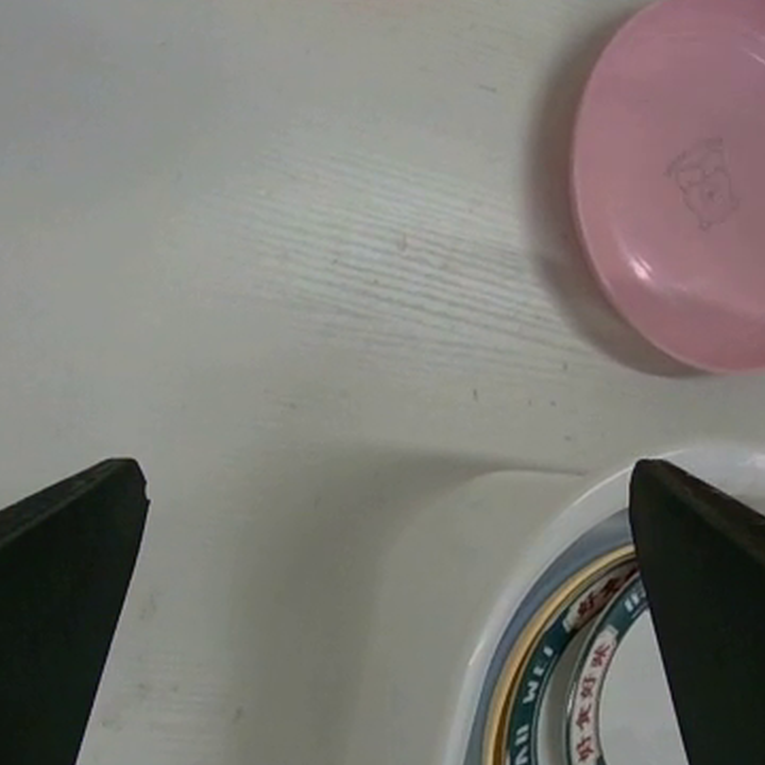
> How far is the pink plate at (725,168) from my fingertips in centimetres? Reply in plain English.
Straight-line range from the fingertips to the pink plate at (725,168): 36.4 cm.
